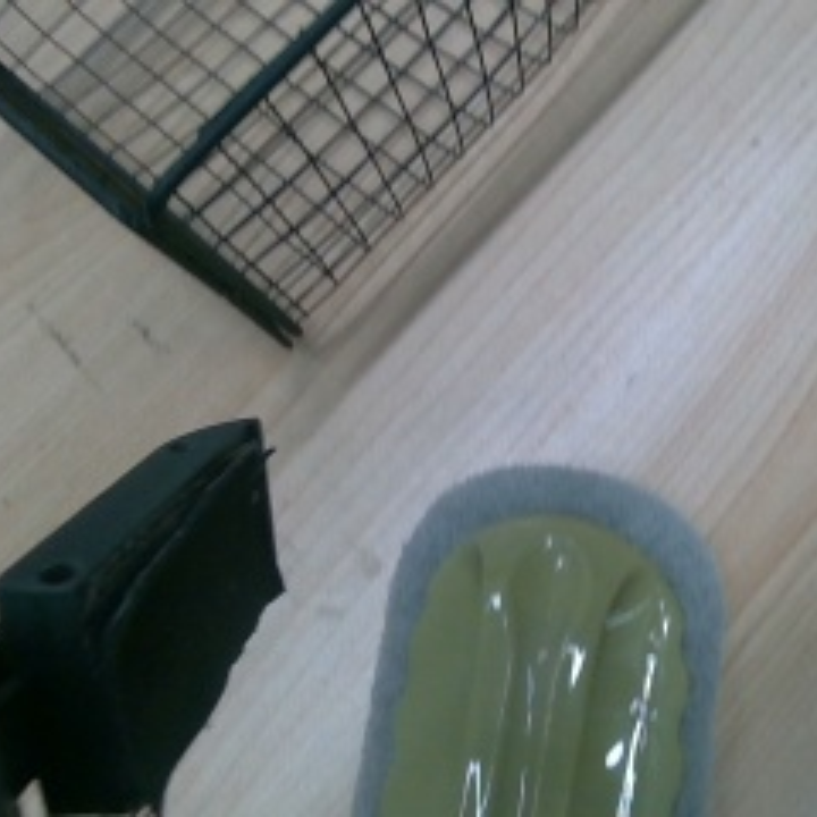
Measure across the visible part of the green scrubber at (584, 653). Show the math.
Actual size ≈ 8.4 cm
Edges: (386, 634), (718, 667)
Size in the image = √((718 − 386)² + (667 − 634)²) = 334 px
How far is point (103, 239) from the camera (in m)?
0.234
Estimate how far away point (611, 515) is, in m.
0.194
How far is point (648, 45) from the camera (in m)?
0.227
